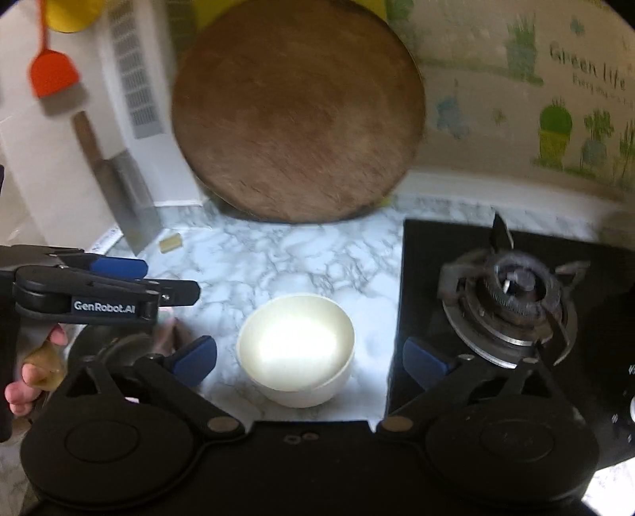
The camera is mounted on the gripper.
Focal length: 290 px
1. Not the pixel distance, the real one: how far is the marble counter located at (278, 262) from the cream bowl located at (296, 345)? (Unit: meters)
0.159
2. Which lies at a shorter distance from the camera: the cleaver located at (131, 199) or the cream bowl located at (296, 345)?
cream bowl
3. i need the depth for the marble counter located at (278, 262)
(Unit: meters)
0.454
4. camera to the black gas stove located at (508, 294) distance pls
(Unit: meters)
0.286
